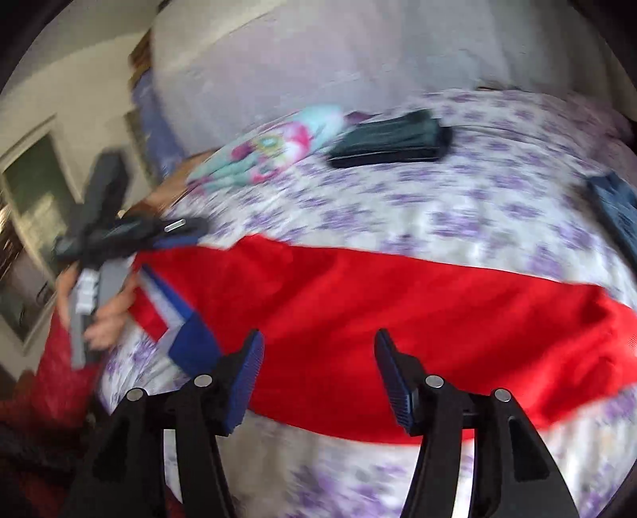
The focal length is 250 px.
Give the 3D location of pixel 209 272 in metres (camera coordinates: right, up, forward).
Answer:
(-0.144, 0.000, 0.300)

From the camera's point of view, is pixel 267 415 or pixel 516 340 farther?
pixel 267 415

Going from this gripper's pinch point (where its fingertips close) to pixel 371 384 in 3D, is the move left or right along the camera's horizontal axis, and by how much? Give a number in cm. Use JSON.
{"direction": "right", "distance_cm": 3.1}

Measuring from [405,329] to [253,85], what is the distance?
40.72 inches

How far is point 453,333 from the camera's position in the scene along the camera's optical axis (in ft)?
0.471

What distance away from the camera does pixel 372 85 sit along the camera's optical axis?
62.5cm

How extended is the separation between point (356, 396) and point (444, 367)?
2.29 inches

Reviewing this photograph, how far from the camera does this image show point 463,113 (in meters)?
0.460

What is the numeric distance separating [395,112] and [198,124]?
921 mm

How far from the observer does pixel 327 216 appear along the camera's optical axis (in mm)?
352

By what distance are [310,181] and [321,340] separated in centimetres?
39.5

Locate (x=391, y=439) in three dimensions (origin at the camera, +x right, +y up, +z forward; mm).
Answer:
(41, -94, 110)

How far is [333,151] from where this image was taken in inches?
21.07

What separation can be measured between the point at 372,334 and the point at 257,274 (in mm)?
149

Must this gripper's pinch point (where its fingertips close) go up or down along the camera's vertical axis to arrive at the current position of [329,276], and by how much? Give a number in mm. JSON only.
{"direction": "up", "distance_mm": 32}

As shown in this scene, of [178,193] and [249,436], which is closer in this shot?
[249,436]

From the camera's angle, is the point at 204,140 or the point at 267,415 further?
the point at 204,140

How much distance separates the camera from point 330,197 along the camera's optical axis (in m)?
0.399

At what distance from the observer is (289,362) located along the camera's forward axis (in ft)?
0.567

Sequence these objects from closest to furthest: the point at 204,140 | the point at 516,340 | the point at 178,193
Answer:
the point at 516,340, the point at 178,193, the point at 204,140

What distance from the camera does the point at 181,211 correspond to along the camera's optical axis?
2.112 ft

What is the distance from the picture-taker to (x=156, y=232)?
15.6cm

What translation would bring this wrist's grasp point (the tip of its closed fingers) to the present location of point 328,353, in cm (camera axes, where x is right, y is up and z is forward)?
(0.6, -2.1, 3.9)

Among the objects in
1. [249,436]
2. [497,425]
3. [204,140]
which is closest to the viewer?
[497,425]

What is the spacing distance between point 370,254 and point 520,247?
0.161 meters

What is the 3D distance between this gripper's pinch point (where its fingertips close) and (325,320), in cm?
6.1

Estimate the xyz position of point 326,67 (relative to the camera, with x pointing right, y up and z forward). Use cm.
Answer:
(2.5, 70.5, 62.8)
